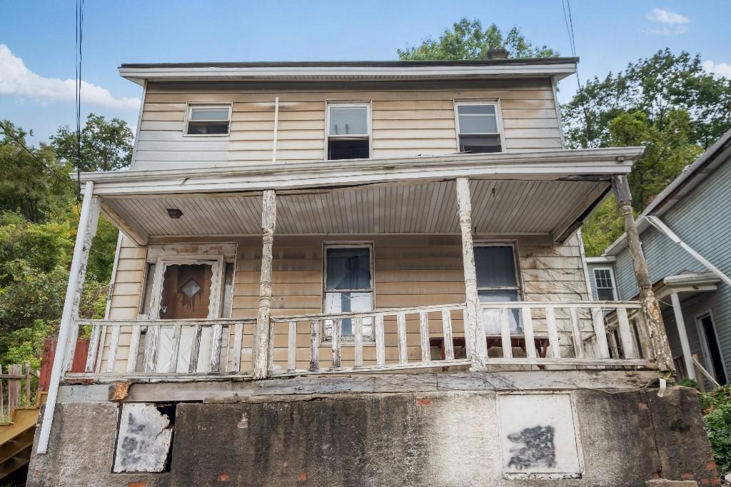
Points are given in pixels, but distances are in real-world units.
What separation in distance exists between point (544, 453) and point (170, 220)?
6.54 metres

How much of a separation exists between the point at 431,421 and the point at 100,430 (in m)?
3.87

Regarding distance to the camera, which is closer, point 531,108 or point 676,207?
point 531,108

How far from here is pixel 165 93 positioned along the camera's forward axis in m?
10.2

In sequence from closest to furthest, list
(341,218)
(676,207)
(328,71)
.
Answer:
(341,218)
(328,71)
(676,207)

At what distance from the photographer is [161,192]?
23.6 ft

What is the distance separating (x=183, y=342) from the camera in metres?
8.62

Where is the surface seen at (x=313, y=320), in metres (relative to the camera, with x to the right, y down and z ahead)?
(-0.66, 0.97, 6.42)

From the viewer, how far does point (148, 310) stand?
8.78 metres

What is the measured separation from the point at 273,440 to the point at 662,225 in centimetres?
1174

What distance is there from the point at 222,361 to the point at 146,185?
318cm

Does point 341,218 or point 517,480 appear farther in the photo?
point 341,218

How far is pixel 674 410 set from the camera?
547 cm

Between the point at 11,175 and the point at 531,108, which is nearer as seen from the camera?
the point at 531,108

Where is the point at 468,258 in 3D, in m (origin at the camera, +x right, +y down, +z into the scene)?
(1.27, 0.18, 6.27)

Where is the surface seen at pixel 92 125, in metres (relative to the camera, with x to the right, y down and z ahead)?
(-18.51, -8.01, 34.59)

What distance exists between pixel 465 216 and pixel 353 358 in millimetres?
3303

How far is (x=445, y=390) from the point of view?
5.68 metres

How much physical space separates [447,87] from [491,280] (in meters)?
4.01

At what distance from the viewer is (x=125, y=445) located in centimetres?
597

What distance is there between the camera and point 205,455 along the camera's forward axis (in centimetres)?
567

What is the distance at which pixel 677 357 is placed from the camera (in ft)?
41.9

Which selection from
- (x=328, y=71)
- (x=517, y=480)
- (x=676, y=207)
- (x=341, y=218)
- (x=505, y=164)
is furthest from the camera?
(x=676, y=207)
